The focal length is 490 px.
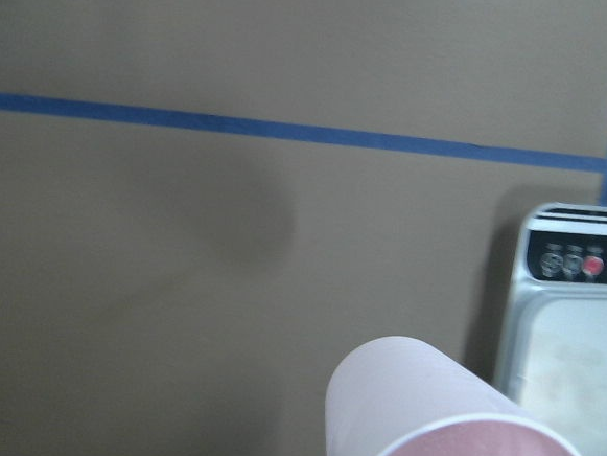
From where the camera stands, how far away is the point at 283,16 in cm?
28.9

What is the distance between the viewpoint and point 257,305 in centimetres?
31.0

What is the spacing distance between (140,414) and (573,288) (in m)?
0.29

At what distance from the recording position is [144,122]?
0.938 feet

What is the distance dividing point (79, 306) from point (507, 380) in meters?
0.27

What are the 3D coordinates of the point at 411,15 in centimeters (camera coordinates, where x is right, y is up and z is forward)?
(6.6, 13.0, 29.9)

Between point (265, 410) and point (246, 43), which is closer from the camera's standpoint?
point (246, 43)

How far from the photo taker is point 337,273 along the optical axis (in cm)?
31.5

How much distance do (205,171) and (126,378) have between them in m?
0.14

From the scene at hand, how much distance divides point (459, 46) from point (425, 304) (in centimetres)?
16.7

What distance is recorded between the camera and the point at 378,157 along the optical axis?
1.011 feet

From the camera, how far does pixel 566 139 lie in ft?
1.06

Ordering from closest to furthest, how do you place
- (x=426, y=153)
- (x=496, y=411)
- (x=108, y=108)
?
(x=496, y=411) → (x=108, y=108) → (x=426, y=153)

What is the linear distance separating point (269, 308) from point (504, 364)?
157mm

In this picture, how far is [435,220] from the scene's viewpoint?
0.32m

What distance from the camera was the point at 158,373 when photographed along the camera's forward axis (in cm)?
30.7

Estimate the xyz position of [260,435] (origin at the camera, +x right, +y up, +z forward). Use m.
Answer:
(-0.029, -0.139, 0.322)

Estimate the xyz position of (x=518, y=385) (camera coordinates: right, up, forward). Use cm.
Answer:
(13.6, -10.0, 30.6)

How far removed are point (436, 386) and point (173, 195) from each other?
0.19 meters

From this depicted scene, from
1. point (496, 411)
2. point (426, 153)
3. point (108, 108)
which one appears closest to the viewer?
point (496, 411)

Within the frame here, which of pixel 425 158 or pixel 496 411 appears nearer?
pixel 496 411

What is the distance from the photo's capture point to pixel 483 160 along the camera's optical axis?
318 mm

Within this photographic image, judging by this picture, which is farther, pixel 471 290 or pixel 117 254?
pixel 471 290
